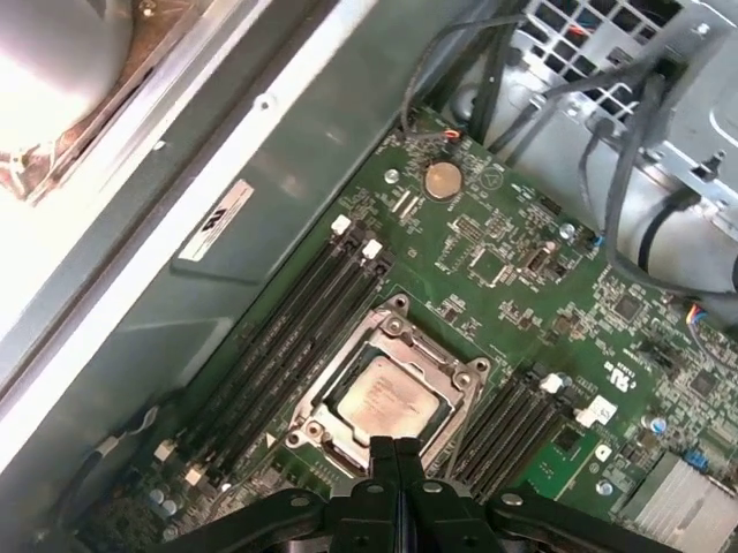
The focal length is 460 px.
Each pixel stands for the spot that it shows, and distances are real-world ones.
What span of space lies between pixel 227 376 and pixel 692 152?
9.17 inches

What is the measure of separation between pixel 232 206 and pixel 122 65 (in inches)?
7.69

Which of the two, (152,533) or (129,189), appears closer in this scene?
(129,189)

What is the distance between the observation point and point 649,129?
18.1 cm

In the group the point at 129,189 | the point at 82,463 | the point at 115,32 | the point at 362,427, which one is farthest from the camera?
the point at 115,32

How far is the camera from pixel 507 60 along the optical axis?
26.8 centimetres

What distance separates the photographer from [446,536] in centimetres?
9.1

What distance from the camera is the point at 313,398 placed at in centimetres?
24.6

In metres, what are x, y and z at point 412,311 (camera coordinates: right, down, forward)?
(0.025, 0.016, 0.249)

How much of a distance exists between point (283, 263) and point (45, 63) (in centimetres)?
16.4

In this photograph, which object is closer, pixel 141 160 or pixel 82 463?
pixel 141 160

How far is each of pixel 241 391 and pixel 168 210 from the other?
0.528ft

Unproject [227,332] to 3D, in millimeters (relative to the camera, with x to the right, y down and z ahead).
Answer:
(-75, 28, 249)

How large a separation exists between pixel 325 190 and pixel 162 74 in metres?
0.142

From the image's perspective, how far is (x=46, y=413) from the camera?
10.1cm

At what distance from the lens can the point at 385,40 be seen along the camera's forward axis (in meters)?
0.163

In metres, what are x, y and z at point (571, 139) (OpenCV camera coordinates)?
(0.121, -0.083, 0.268)

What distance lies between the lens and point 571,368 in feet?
0.813

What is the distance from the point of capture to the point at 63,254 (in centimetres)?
10.2

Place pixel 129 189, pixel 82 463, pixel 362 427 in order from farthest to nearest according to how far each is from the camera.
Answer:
pixel 362 427 > pixel 82 463 > pixel 129 189

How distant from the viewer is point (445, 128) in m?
0.253

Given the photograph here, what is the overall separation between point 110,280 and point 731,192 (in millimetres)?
209

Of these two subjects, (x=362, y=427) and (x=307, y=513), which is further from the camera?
(x=362, y=427)
